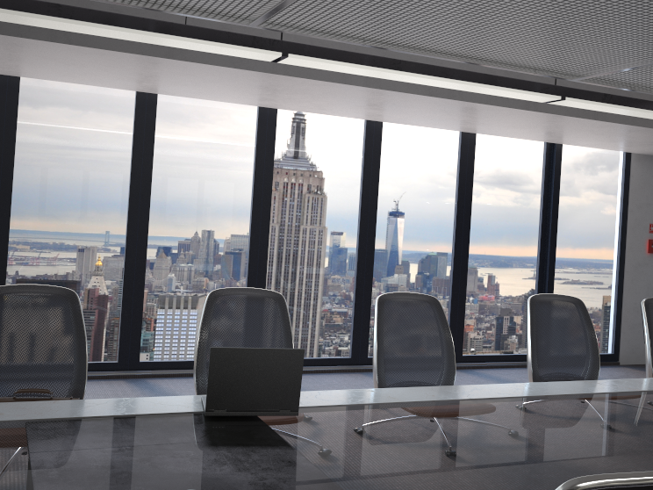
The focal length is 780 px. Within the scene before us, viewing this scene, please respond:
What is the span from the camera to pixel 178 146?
723 cm

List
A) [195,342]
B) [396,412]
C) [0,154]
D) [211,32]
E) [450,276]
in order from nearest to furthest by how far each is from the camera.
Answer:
[396,412]
[211,32]
[0,154]
[195,342]
[450,276]

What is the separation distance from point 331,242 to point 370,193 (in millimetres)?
661

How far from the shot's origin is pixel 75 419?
296 centimetres

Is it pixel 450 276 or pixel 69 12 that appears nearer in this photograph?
pixel 69 12

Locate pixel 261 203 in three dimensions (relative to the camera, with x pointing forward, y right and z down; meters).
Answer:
(7.55, -0.62, -0.41)

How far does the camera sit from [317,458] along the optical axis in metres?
2.64

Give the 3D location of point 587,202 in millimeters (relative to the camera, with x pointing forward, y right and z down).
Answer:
(9025, 3074, -500)

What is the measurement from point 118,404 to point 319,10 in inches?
68.4

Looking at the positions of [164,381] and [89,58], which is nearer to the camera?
[89,58]

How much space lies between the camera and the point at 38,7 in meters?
3.91

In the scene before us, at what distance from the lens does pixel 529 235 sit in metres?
8.81

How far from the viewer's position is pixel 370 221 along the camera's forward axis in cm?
801

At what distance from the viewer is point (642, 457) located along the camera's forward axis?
285 centimetres

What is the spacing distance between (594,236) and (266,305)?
6.22 metres

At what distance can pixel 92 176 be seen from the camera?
696cm

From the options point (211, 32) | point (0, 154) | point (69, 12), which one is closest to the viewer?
point (69, 12)

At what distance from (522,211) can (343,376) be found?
2.85 metres

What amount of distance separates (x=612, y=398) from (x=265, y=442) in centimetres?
194

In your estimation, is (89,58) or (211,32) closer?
(211,32)

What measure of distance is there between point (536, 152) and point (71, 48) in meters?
5.49

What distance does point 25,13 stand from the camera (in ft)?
12.8

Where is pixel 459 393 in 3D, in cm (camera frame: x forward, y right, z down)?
(373, 64, 71)
